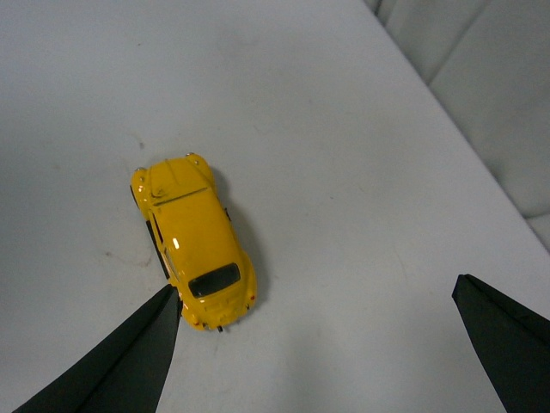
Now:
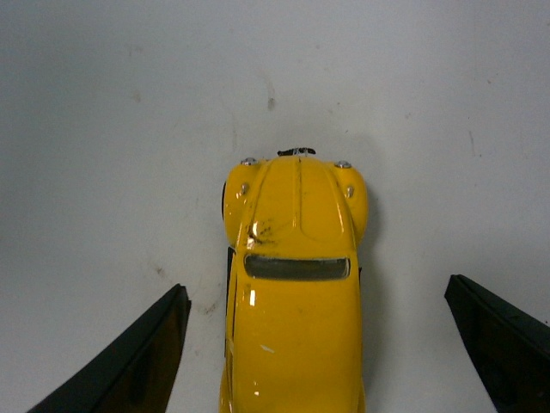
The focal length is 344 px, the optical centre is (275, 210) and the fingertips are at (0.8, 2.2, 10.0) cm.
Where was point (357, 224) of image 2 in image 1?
[206, 176]
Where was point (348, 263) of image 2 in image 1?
[208, 188]
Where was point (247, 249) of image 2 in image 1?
[155, 200]
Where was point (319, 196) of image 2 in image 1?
[181, 166]
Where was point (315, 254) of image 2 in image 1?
[189, 191]
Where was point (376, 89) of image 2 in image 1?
[197, 120]
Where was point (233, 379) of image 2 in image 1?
[172, 261]
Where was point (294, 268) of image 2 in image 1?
[179, 198]
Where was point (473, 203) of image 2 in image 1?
[270, 157]
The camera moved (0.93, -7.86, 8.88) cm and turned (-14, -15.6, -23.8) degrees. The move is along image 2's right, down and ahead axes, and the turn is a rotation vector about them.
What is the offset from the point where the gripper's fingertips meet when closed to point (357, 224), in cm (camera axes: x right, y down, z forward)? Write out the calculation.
In image 1: (206, 176)
Lens distortion: small
Corrected for the turn = (206, 176) rotated by (14, 15.6, 23.8) degrees = (336, 83)
Parallax in y = 83 - 224 = -141 px
Pixels from centre = 83 - 210 = -127 px
Depth = (focal length * move down - pixels from centre * move ahead) / parallax = (344 * (-7.86) - (-127) * 8.88) / (-141) = (-2703.84 - (-1127.76)) / (-141) = -1576.08 / (-141) = 11.2 cm
Right of the camera = (x - centre x) * depth / focal length = (357 - 275) * 11.2 / 344 = 2.7 cm
Down from the camera = (y - centre y) * depth / focal length = (224 - 210) * 11.2 / 344 = 0.5 cm
Offset = (right, down, depth) - fingertips = (2.7, 0.5, 11.2) - (0.8, 2.2, 10.0) = (1.9, -1.7, 1.2) cm
Would closing now pinch that exact spot? no
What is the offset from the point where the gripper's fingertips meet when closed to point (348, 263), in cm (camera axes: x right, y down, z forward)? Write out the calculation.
In image 1: (208, 188)
Lens distortion: small
Corrected for the turn = (208, 188) rotated by (14, 15.6, 23.8) degrees = (332, 96)
Parallax in y = 96 - 263 = -167 px
Pixels from centre = 96 - 210 = -114 px
Depth = (focal length * move down - pixels from centre * move ahead) / parallax = (344 * (-7.86) - (-114) * 8.88) / (-167) = (-2703.84 - (-1012.32)) / (-167) = -1691.52 / (-167) = 10.1 cm
Right of the camera = (x - centre x) * depth / focal length = (348 - 275) * 10.1 / 344 = 2.1 cm
Down from the camera = (y - centre y) * depth / focal length = (263 - 210) * 10.1 / 344 = 1.6 cm
Offset = (right, down, depth) - fingertips = (2.1, 1.6, 10.1) - (0.8, 2.2, 10.0) = (1.3, -0.6, 0.1) cm
Would closing now pinch that exact spot? yes
